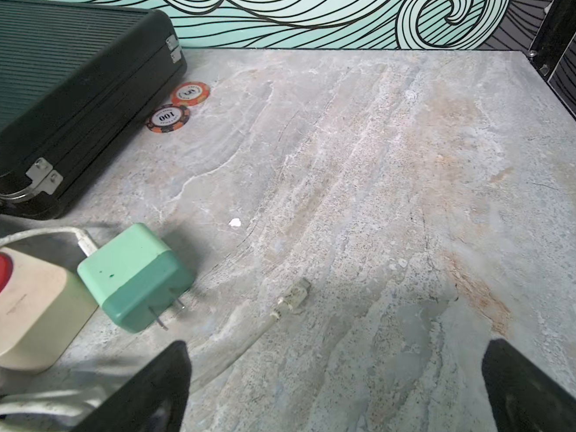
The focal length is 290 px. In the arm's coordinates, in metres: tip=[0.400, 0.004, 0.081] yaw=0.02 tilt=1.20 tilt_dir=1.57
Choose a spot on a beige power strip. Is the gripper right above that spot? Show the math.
Beige power strip: at (19, 332)
Going straight down, the gripper lands at: (327, 404)
Error right in the picture ≈ -0.157 m
Error up in the picture ≈ 0.022 m
Picture right, in the arm's axes = (cos(yaw), sin(yaw)) = (cos(0.02), sin(0.02)) = (1.000, 0.020)
Picture up, in the arm's axes = (-sin(yaw), cos(yaw)) = (-0.020, 1.000)
Move = error right · picture right + error up · picture up = -0.157 · (1.000, 0.020) + 0.022 · (-0.020, 1.000) = (-0.157, 0.019) m
New position = tip + move = (0.400, 0.004) + (-0.157, 0.019) = (0.243, 0.023) m
Length of the move = √((-0.157)² + 0.019²) = 0.158 m
Lined up (within 0.02 m)? 0.158 ≥ 0.02, so no
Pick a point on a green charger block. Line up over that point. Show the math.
Green charger block: at (133, 274)
Going straight down, the gripper lands at: (327, 404)
Error right in the picture ≈ -0.113 m
Error up in the picture ≈ 0.052 m
Picture right, in the arm's axes = (cos(yaw), sin(yaw)) = (cos(0.02), sin(0.02)) = (1.000, 0.020)
Picture up, in the arm's axes = (-sin(yaw), cos(yaw)) = (-0.020, 1.000)
Move = error right · picture right + error up · picture up = -0.113 · (1.000, 0.020) + 0.052 · (-0.020, 1.000) = (-0.114, 0.050) m
New position = tip + move = (0.400, 0.004) + (-0.114, 0.050) = (0.286, 0.054) m
Length of the move = √((-0.114)² + 0.050²) = 0.124 m
Lined up before moving (within 0.02 m)? 0.124 ≥ 0.02, so no
